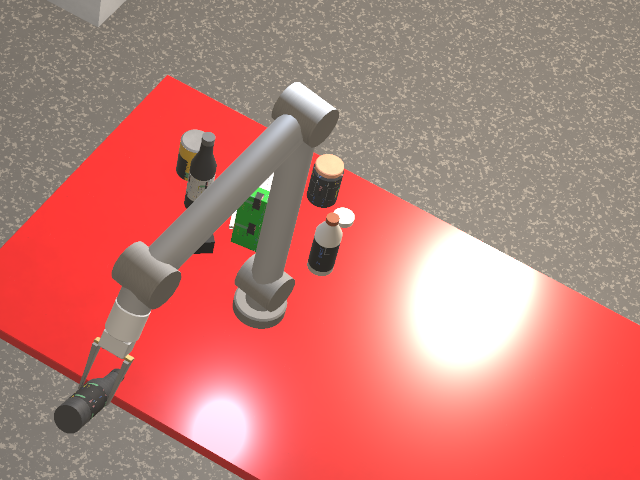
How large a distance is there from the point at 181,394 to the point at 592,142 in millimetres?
2158

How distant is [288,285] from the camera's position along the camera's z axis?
12.864 ft

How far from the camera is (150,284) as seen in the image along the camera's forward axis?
11.086ft

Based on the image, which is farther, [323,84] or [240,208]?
[323,84]

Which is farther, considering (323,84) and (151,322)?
(323,84)

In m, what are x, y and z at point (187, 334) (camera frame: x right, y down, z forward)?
(-0.291, 0.208, 3.932)

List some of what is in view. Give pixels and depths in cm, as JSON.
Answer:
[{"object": "bottle", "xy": [325, 246], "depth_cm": 402.4}]

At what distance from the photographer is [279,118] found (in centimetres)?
351.4

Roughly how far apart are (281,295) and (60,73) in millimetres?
1699

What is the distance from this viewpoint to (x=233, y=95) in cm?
541.0

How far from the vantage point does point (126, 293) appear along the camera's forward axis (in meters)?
3.422

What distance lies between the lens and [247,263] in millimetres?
3913

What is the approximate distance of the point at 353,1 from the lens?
5.777 metres

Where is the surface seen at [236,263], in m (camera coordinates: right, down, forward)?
(-0.191, 0.054, 4.085)

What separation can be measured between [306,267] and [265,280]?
249mm

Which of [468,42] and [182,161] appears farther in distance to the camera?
[468,42]

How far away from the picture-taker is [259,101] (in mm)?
5413

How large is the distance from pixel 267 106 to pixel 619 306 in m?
1.211
